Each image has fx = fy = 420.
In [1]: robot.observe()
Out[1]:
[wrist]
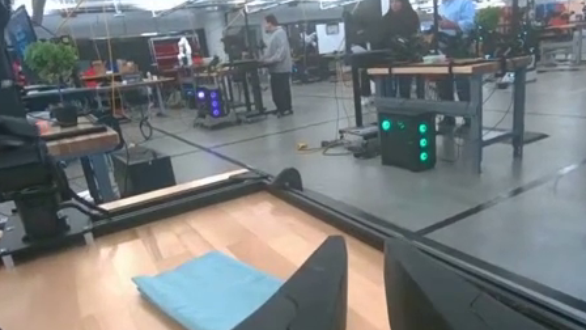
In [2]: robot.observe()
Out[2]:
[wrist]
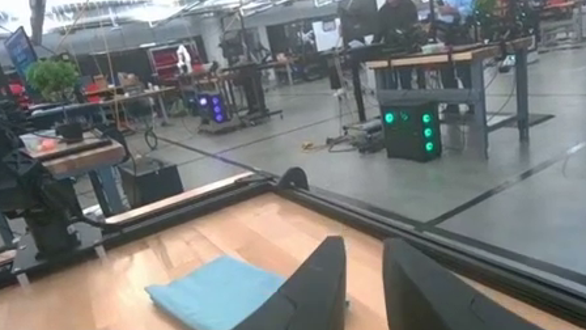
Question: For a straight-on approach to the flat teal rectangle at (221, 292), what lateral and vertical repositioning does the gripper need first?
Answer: left: 5.1 inches, down: 8.6 inches

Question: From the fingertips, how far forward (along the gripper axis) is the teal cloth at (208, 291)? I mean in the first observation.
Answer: 11.8 inches

